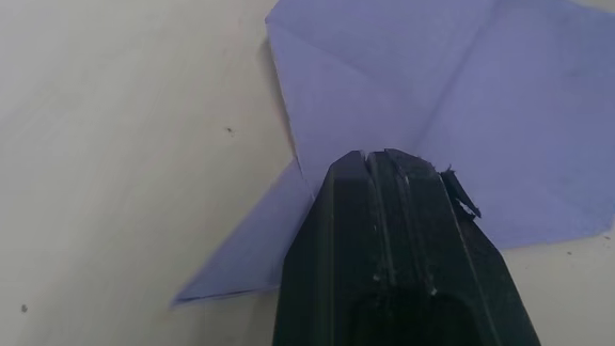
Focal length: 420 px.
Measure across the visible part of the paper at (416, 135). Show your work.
Real size ~ 8.6 cm
Endpoints: (279, 77), (611, 218)
Apparent size = sqrt((611 - 279)**2 + (218 - 77)**2) = 361 px
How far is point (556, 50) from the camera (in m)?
0.119
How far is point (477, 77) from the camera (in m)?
0.113
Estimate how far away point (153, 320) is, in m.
0.079
